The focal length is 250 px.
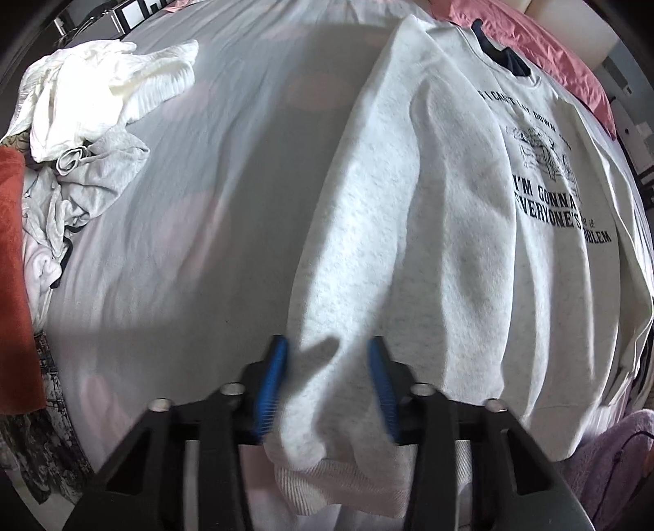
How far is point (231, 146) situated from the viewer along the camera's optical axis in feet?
0.59

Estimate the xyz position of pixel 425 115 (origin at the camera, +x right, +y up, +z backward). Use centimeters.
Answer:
(8.0, 12.4, -15.9)

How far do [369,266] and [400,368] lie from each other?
61mm

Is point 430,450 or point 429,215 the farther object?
point 429,215

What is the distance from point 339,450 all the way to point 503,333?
0.13 m

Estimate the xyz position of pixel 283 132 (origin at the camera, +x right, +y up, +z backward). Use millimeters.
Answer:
(-35, 115, -183)

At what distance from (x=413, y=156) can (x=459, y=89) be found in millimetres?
111

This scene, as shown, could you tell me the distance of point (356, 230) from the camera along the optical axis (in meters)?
0.13

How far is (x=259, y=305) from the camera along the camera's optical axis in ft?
0.50

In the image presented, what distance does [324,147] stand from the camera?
0.592 ft

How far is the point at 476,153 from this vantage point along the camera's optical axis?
151mm

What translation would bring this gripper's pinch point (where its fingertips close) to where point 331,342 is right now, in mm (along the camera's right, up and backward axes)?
(3, 0, 15)

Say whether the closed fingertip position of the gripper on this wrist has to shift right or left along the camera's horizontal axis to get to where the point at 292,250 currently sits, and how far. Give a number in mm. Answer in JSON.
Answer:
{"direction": "left", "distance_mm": 21}

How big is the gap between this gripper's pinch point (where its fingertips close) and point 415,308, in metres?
0.05

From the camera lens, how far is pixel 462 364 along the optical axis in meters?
0.12

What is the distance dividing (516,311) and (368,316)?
5.01 inches

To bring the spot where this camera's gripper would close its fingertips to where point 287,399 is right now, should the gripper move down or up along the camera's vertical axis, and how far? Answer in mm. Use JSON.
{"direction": "down", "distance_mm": 23}

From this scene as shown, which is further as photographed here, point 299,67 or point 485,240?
point 299,67

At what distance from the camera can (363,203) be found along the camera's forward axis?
135 millimetres

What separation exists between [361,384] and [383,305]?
4.6 cm

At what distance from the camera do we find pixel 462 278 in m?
0.14

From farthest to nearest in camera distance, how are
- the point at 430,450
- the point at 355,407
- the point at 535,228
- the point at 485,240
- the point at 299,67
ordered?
the point at 299,67 > the point at 535,228 > the point at 485,240 > the point at 355,407 > the point at 430,450

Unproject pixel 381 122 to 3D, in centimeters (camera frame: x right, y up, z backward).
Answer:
(3.9, 10.4, -14.9)

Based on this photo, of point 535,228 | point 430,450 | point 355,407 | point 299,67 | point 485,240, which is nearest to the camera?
point 430,450

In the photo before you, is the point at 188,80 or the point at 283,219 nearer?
the point at 283,219

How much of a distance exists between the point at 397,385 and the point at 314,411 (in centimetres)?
5.3

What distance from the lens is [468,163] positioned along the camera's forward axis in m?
0.15
